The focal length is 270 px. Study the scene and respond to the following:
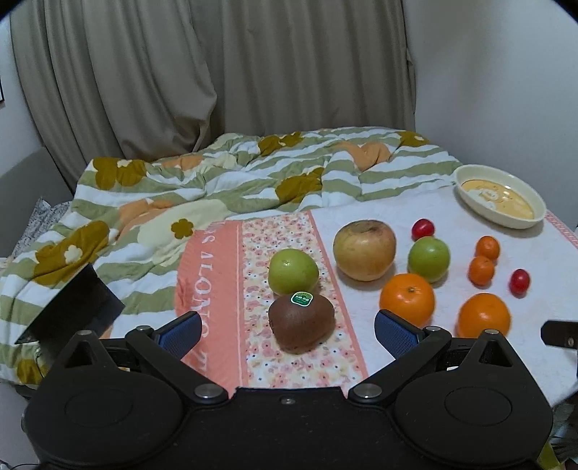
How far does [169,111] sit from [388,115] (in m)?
1.256

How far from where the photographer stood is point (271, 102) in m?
1.308

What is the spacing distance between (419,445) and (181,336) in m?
0.110

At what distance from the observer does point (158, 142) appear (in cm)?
119.8

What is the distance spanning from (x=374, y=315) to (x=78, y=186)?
1149 mm

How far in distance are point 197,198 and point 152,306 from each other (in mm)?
476

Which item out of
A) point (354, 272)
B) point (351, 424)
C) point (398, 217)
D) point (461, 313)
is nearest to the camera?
point (351, 424)

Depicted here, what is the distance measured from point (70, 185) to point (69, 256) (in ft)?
2.880

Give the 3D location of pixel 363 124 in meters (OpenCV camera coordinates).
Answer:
(0.454, -0.772, 1.476)

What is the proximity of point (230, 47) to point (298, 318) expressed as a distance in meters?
1.355

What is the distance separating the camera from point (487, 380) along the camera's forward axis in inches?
2.14

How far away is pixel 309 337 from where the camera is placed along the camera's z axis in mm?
240

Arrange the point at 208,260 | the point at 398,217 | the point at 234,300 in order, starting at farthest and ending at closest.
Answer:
the point at 398,217
the point at 208,260
the point at 234,300

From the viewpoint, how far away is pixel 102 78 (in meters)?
0.890

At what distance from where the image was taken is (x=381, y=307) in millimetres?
245

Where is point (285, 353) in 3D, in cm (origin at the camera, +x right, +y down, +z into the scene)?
(-0.3, 9.8, 25.0)

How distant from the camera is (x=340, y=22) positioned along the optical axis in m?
1.019

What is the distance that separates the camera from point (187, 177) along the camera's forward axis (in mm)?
970

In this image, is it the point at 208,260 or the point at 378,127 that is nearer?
the point at 208,260

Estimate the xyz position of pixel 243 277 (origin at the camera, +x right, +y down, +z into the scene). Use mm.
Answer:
(-57, 32, 334)

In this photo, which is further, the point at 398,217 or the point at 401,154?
the point at 401,154

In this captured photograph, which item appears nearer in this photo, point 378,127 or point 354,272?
point 354,272

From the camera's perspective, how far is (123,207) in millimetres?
817
